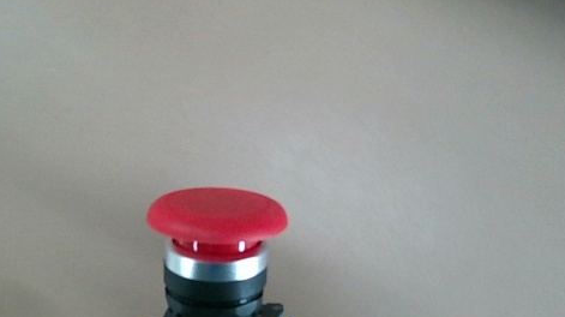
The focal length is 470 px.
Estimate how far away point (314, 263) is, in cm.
41.9
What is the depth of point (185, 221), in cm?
12.6
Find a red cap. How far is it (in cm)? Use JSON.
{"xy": [218, 225], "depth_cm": 12.4}
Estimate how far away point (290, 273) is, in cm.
42.0
